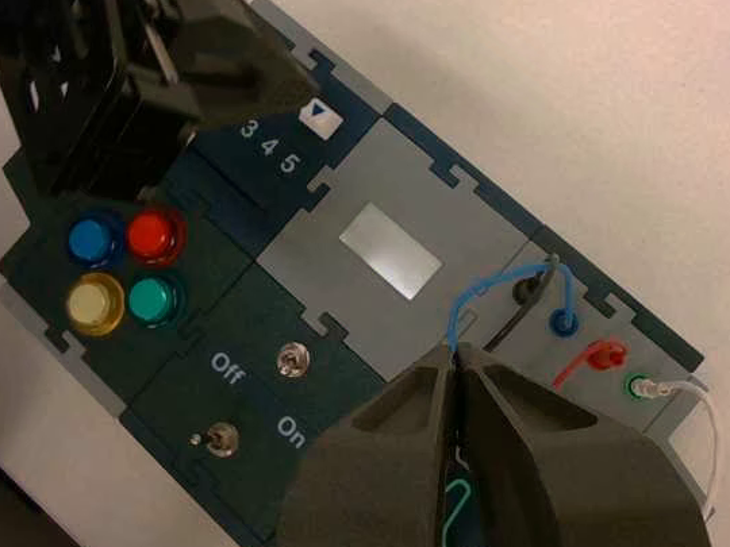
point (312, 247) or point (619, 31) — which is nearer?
point (312, 247)

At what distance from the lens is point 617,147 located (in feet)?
1.157

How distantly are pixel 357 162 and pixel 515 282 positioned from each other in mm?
101

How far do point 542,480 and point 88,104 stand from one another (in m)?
0.132

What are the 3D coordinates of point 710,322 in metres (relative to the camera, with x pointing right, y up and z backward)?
(0.211, -0.030, -0.332)

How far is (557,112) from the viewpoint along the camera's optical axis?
1.188 ft

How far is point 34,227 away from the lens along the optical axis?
0.327 m

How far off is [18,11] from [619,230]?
1.037 feet

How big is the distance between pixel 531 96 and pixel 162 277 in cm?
25.1

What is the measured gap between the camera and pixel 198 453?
298 mm

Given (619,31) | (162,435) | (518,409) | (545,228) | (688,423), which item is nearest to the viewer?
(518,409)

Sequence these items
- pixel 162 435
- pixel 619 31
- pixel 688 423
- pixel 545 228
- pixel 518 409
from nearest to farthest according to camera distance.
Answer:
pixel 518 409
pixel 545 228
pixel 162 435
pixel 688 423
pixel 619 31

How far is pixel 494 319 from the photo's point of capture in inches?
10.80

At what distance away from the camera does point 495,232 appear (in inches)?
10.96

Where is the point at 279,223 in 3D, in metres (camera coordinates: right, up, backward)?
(-0.043, 0.026, -0.300)

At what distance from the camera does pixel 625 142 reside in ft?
1.155

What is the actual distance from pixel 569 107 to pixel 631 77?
0.146ft

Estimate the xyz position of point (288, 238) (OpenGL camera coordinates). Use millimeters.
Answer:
(-38, 18, -299)

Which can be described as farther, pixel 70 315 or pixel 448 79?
pixel 448 79

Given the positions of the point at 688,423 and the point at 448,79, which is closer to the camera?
the point at 688,423

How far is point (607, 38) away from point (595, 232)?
0.427 feet

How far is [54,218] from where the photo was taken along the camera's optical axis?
32.5 cm

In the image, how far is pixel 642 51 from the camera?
0.355 metres
